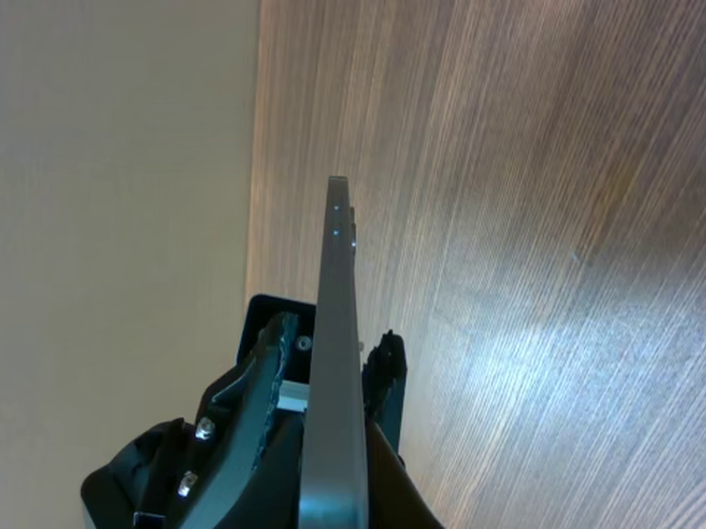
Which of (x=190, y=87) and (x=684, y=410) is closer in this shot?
(x=684, y=410)

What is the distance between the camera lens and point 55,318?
0.478m

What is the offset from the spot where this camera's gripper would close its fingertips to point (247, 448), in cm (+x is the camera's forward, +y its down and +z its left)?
(5.0, 2.2, 2.8)

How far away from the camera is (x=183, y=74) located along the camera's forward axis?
18.53 inches

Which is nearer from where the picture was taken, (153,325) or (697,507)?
(697,507)

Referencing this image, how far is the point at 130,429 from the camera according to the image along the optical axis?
621 mm

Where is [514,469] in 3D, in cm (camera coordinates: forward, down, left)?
(43.2, 18.4, -14.4)

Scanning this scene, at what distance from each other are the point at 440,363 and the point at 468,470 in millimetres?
112

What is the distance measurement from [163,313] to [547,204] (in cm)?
45.2

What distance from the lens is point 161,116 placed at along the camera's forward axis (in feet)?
1.549

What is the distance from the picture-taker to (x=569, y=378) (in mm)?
373

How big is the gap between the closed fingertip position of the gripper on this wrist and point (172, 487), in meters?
0.121

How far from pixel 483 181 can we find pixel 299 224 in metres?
0.238

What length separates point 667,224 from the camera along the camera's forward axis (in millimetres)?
302

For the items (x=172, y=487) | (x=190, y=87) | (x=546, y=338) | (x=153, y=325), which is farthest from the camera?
(x=153, y=325)

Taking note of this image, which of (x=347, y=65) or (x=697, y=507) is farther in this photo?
(x=347, y=65)

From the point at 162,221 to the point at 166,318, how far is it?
0.134m

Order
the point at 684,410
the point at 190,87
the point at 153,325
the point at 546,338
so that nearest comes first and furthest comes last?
the point at 684,410 < the point at 546,338 < the point at 190,87 < the point at 153,325

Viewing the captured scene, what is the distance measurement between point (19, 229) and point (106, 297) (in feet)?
0.396

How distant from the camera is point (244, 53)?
0.511 m

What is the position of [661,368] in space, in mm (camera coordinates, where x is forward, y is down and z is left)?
(327, 70, -206)

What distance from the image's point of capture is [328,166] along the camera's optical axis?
491 millimetres

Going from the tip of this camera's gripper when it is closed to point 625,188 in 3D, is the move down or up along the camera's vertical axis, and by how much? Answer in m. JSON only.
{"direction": "up", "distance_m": 0.083}

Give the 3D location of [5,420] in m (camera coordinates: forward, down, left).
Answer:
(0.484, 0.166, 0.368)

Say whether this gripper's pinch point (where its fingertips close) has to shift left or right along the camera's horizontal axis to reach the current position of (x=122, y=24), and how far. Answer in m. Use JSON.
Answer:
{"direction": "left", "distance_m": 0.200}

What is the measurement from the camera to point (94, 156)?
44.1 cm

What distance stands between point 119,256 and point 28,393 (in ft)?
0.572
